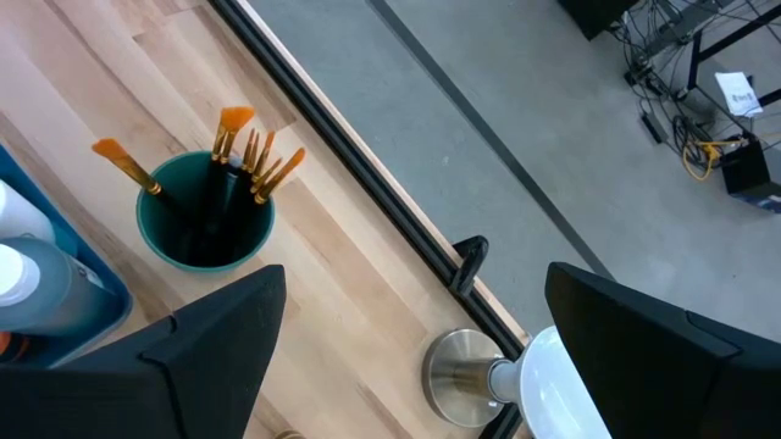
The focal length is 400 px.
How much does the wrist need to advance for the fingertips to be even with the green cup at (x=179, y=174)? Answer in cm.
I'd say 17.6 centimeters.

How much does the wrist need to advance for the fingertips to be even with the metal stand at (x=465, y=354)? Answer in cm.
I'd say 25.6 centimeters.

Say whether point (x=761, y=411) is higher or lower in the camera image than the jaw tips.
In the camera image, point (x=761, y=411) appears lower than the jaw tips.

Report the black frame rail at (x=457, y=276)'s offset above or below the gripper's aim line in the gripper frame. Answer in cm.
Go 16.9 centimeters down.

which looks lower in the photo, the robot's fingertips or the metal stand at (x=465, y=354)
In the photo, the metal stand at (x=465, y=354) appears lower than the robot's fingertips.

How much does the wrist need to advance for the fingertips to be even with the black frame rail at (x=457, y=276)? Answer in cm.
I'd say 30.8 centimeters.

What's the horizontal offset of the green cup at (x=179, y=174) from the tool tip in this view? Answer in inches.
Around 6.2 inches to the left.

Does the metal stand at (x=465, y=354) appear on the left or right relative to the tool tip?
For the metal stand at (x=465, y=354), it's right.

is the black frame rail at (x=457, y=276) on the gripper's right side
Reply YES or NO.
YES

